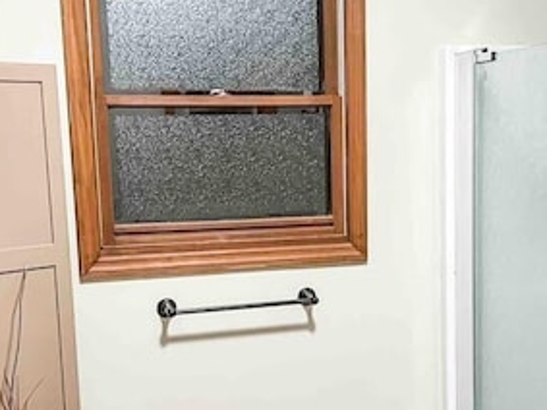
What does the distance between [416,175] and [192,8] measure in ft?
2.65

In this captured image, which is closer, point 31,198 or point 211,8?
point 31,198

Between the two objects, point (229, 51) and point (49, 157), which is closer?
point (49, 157)

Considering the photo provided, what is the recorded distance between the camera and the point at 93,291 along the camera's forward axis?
8.25 feet

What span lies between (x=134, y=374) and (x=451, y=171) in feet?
3.62

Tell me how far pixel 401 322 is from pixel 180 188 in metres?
0.78

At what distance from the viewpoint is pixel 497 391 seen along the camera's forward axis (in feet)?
8.82

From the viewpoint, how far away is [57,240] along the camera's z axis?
2269 mm

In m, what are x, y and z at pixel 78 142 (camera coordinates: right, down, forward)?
(-0.51, -0.16, 2.47)

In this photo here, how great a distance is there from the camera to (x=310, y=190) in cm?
277

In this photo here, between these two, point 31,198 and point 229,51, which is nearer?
point 31,198

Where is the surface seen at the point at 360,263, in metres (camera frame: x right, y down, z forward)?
(0.26, 0.18, 2.74)

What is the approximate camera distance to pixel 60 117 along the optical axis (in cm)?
241

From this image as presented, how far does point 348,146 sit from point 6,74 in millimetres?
1000

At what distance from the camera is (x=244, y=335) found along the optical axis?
104 inches

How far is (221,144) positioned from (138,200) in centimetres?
29

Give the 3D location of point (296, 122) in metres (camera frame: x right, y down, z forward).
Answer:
(0.07, -0.24, 2.75)

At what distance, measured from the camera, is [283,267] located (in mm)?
2670

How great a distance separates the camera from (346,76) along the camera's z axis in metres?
2.69

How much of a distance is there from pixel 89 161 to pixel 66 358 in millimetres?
535

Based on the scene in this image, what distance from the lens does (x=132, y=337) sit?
255 centimetres
